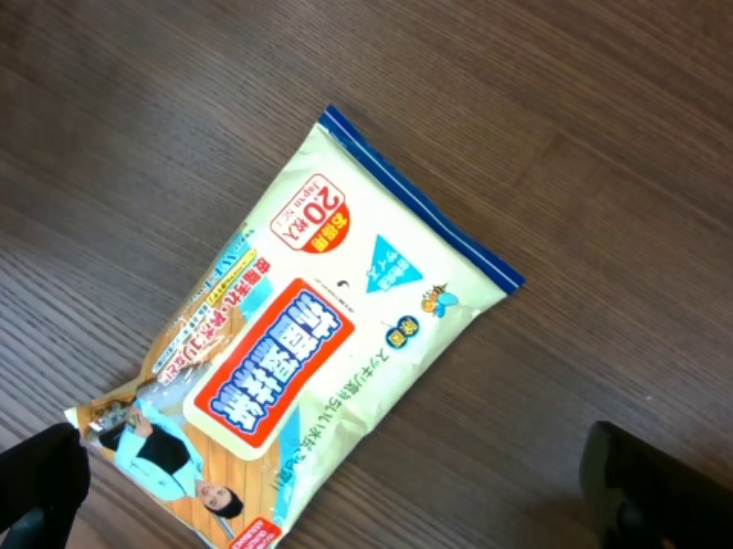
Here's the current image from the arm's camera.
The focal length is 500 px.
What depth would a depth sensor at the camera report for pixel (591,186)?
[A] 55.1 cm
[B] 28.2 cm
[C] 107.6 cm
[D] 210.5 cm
B
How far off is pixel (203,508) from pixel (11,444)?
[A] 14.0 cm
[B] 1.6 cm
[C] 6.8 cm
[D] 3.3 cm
A
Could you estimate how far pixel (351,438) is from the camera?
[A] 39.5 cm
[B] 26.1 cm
B
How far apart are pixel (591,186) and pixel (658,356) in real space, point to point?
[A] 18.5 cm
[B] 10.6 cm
B
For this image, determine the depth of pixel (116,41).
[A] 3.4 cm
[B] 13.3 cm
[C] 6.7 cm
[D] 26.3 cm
D
